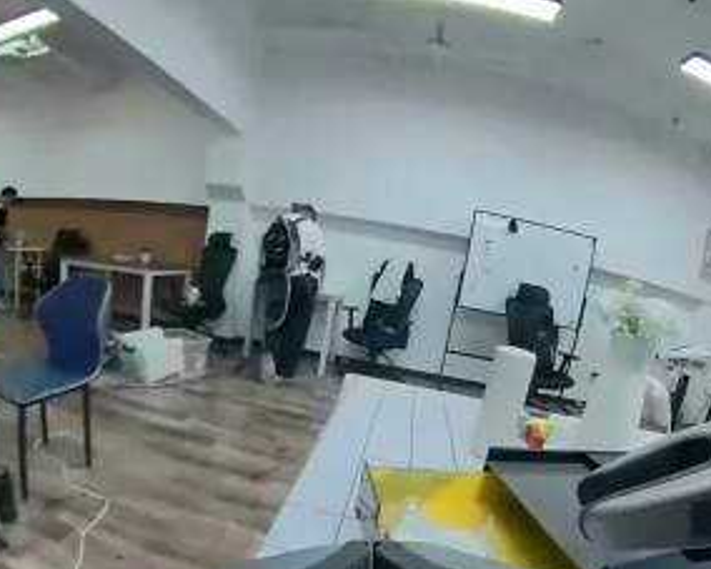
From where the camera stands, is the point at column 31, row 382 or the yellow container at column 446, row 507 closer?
the yellow container at column 446, row 507
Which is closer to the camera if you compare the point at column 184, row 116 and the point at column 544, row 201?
the point at column 544, row 201
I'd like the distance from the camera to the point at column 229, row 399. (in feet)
about 8.1 ft
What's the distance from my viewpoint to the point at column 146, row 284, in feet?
about 11.1 ft
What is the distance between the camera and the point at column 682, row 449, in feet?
about 0.6 ft
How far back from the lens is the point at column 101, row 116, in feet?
about 13.6 ft
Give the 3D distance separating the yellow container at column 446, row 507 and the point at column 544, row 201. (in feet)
about 12.1 ft
